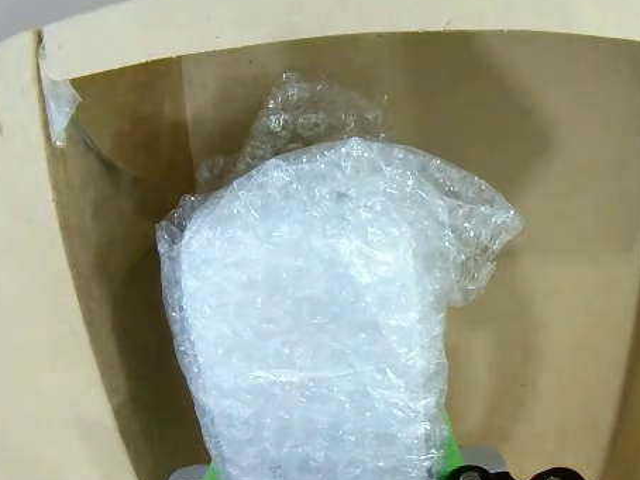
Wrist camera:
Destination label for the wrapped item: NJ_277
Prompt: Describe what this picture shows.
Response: A whitish object wrapped in clear bubble wrap is seen up close against the inside of a tan cardboard box, with bits of green and grey gripper parts at the bottom edge.

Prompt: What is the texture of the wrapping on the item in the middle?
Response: It is bumpy and crinkled, with small air bubbles all over it.

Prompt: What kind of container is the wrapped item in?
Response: It appears to be in an open tan cardboard box.

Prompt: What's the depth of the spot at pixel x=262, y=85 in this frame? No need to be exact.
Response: 0.17 m

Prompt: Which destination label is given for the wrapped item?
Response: The destination label is NJ_277.

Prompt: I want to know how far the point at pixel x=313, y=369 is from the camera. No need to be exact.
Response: 0.09 m

